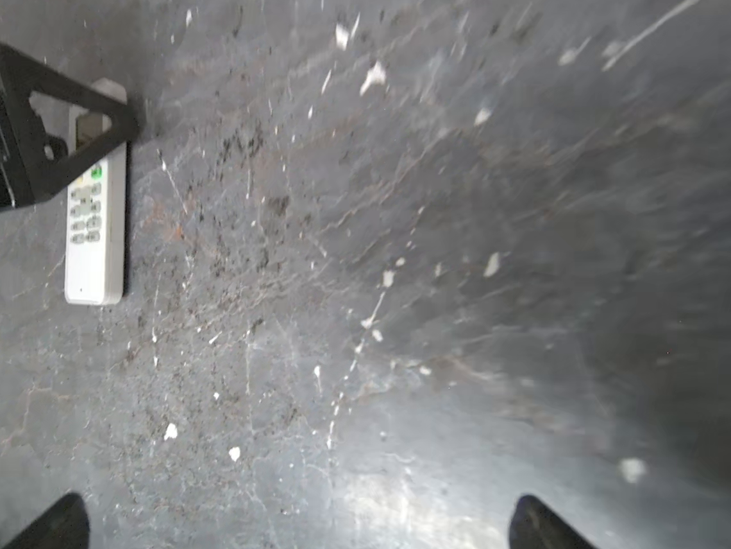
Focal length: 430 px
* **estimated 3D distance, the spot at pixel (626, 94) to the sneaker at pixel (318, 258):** Can't see any sneaker
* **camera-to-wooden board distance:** Not in frame
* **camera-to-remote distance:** 0.247 m
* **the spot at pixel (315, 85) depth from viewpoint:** 0.182 m
